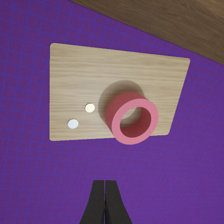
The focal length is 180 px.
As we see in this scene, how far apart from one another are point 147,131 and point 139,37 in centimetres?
20.6

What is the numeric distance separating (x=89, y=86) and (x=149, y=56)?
0.15 meters

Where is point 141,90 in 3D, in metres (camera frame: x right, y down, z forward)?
(0.071, -0.052, 0.424)

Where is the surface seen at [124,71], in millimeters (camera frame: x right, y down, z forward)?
(27, -89, 390)

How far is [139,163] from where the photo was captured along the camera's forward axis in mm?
522

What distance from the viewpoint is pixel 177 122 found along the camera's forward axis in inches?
19.96

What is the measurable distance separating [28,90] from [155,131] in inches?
13.06

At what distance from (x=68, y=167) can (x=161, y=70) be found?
0.33 metres

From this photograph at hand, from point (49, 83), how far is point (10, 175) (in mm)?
236

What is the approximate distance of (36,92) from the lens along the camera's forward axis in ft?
1.14

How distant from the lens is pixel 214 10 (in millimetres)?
1120

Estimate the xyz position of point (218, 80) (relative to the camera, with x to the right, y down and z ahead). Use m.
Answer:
(0.285, -0.084, 0.492)

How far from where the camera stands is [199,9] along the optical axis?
42.67 inches

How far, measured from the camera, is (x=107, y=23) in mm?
341

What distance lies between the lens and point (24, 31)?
0.990 feet

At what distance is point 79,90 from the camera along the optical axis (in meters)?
0.37

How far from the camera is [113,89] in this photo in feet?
1.31
